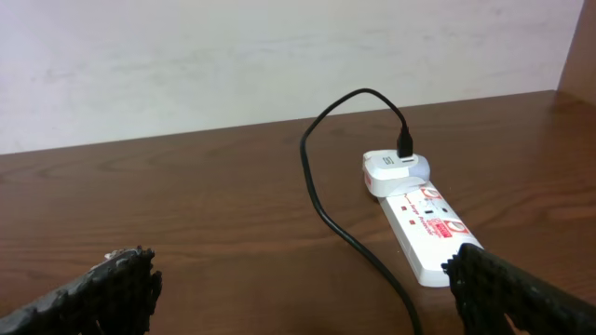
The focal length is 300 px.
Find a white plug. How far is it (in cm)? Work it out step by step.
Location: (396, 175)
Opposite edges: (364, 173), (429, 173)
Apparent size = 429 - 364 = 65 px
Actual size ≈ 7.2 cm
Depth = focal length * actual size / apparent size = 300 * 7.2 / 65 = 33.2 cm
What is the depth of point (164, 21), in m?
0.516
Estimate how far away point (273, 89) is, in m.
0.586
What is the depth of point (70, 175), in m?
0.540
